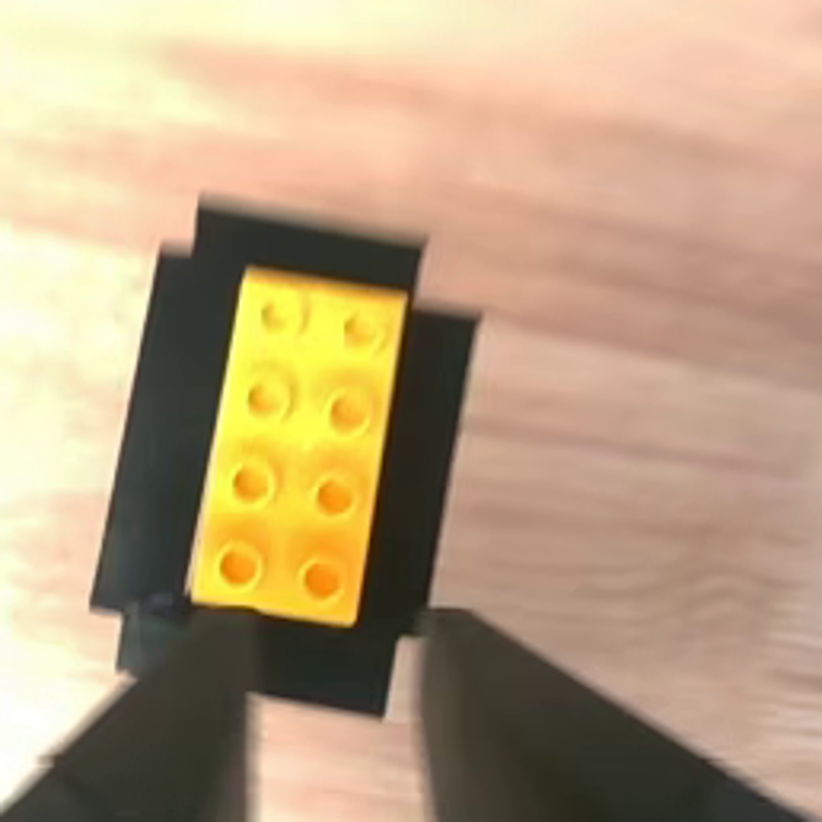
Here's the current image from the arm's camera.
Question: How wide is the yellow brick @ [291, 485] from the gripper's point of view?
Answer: Approx. 3.4 centimeters.

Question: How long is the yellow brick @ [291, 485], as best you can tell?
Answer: Approx. 6.6 centimeters.

